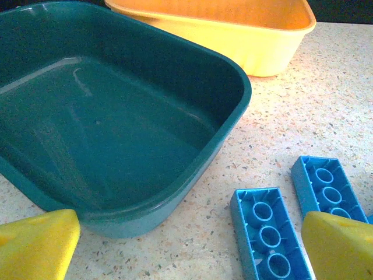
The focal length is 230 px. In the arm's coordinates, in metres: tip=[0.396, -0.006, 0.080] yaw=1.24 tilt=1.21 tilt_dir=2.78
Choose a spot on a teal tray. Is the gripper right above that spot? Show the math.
Teal tray: at (233, 93)
Spot straight below the gripper: (181, 265)
Error right in the picture: about 0.036 m
Error up in the picture: about 0.113 m
Picture right, in the arm's axes = (cos(yaw), sin(yaw)) = (cos(1.24), sin(1.24)) = (0.325, 0.946)
Picture up, in the arm's axes = (-sin(yaw), cos(yaw)) = (-0.946, 0.325)
Move = error right * picture right + error up * picture up = 0.036 * (0.325, 0.946) + 0.113 * (-0.946, 0.325) = (-0.095, 0.071) m
Goal = tip + move = (0.396, -0.006) + (-0.095, 0.071) = (0.301, 0.065) m
Distance to move = sqrt((-0.095)^2 + 0.071^2) = 0.119 m
Lined up (within 0.02 m)? 0.119 >= 0.02, so no
